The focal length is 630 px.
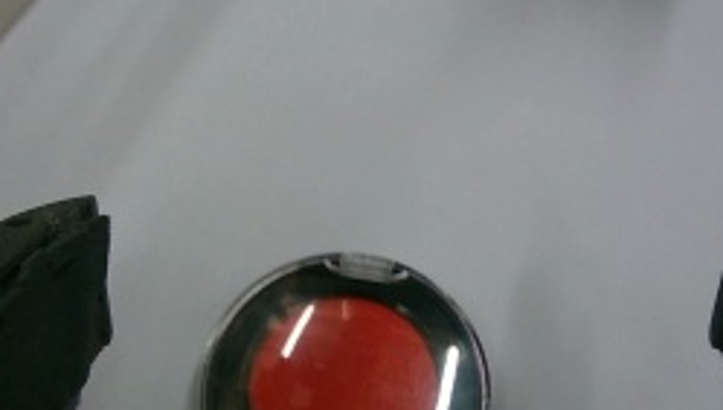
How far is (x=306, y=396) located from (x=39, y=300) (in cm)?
6.9

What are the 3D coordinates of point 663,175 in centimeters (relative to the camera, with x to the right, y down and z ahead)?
(8.4, -0.8, 17.6)

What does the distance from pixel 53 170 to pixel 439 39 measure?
125 mm

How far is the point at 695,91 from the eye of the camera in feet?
0.64

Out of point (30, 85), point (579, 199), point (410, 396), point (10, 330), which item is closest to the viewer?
point (10, 330)

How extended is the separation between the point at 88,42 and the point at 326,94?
3.27 inches

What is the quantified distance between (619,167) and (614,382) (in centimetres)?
6.3

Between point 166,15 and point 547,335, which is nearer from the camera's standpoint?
point 547,335

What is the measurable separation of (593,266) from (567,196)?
0.02 m

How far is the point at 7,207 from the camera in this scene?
168mm

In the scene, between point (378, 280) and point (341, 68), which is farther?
point (341, 68)

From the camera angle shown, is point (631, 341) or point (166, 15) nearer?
point (631, 341)

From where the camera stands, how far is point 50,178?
174 mm

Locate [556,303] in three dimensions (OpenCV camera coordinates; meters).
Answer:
(0.047, 0.024, 0.153)

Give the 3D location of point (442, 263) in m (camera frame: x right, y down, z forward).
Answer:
(0.020, 0.015, 0.160)

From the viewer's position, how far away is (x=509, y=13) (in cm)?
21.5

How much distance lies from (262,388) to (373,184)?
2.55 inches

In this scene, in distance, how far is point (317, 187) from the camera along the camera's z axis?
6.81 inches

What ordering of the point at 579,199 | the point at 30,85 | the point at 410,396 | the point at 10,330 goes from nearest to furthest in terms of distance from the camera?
1. the point at 10,330
2. the point at 410,396
3. the point at 579,199
4. the point at 30,85

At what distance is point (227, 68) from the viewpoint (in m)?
0.20

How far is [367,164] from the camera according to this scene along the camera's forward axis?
17.7 cm

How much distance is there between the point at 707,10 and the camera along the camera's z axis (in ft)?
0.71

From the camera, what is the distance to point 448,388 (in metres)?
0.13
